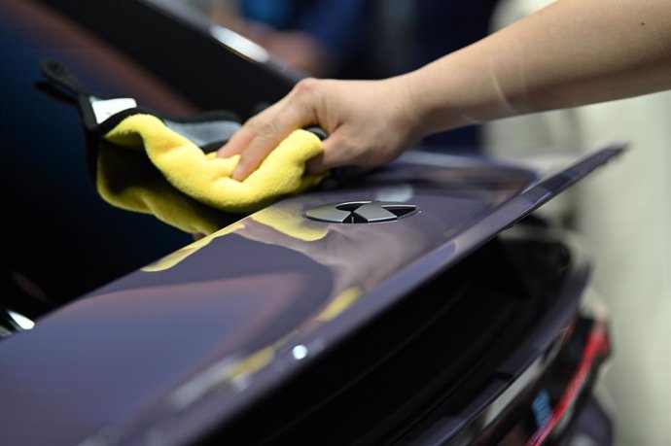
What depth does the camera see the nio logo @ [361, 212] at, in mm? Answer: 909 mm, roughly.
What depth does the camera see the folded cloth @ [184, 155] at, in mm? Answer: 984 mm, roughly.
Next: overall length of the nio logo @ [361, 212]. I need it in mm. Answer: 86 mm end to end.
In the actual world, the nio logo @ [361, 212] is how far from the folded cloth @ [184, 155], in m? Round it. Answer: roughly 0.17 m
